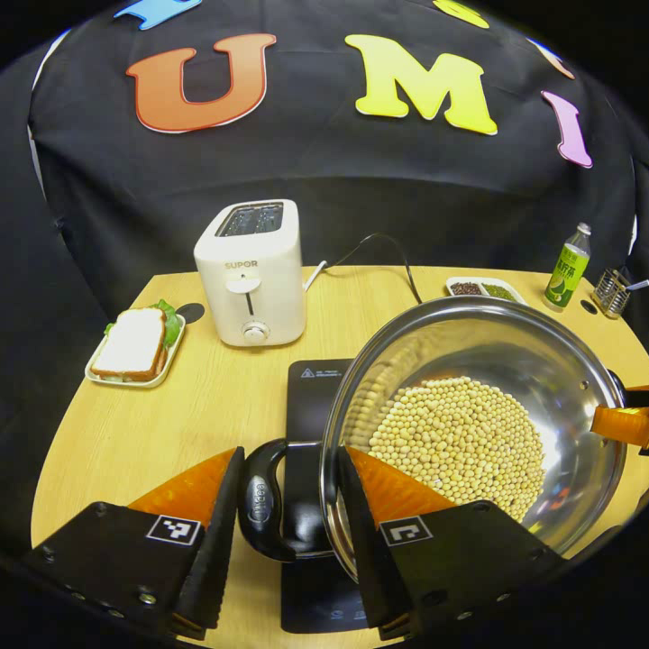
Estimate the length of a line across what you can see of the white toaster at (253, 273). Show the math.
Actual span ≈ 10.8 cm
Endpoints: (201, 279), (301, 269)
Apparent span = √((301 - 201)² + (279 - 269)²) = 100 px
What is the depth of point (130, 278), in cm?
57.8
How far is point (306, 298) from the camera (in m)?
0.44
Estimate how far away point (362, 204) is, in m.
0.50
